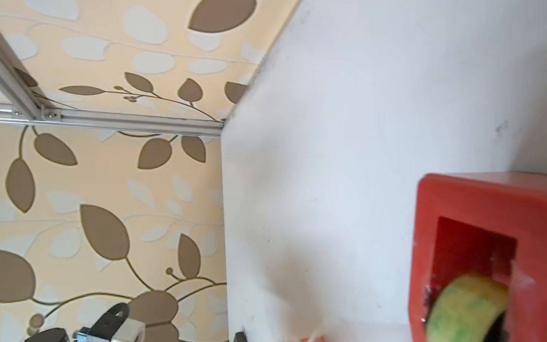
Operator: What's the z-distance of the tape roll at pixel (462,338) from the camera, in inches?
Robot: 4.1 inches
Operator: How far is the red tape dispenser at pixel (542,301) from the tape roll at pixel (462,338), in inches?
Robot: 1.2 inches
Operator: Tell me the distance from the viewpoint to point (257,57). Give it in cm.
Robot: 57.9 centimeters
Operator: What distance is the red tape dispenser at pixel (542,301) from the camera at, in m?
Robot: 0.086 meters
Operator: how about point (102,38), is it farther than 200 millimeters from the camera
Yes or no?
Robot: yes
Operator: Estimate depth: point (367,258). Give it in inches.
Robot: 10.3 inches
